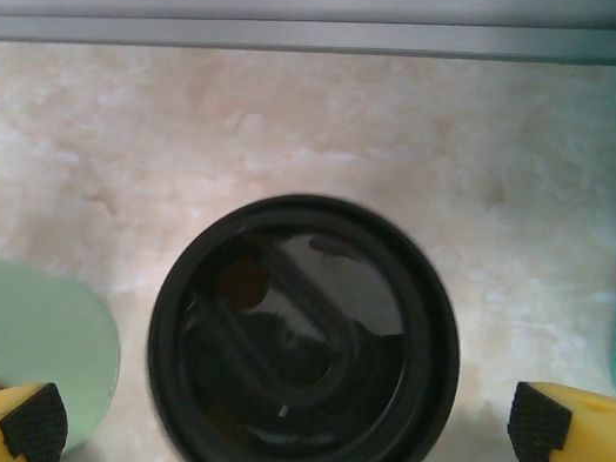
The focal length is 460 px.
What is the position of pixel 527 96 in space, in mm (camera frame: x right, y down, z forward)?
(122, -75, 263)

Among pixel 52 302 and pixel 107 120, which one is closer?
pixel 52 302

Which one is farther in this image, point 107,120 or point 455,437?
point 107,120

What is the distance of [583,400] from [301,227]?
0.07 meters

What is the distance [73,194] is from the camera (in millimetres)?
283

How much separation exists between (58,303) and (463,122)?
233mm

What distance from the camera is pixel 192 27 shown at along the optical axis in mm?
315

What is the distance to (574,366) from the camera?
8.62 inches

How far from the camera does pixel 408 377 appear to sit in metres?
0.12

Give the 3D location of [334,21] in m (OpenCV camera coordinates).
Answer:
(0.017, -0.136, 0.300)

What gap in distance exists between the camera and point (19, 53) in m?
0.33

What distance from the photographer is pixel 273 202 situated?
5.17 inches

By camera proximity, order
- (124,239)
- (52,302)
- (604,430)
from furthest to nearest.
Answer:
(124,239) > (52,302) > (604,430)

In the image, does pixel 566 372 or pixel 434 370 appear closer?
pixel 434 370

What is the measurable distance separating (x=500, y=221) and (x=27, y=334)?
0.744 ft

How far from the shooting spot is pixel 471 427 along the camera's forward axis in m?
0.22

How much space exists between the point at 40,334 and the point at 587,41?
32.1cm

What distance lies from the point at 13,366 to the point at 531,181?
25.5cm

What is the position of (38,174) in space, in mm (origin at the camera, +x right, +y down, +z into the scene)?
(-175, -37, 291)

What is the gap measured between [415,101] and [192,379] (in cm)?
20.8

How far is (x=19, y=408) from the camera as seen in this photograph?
76mm

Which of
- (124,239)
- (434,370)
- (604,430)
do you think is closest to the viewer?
(604,430)

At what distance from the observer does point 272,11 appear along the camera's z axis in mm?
311
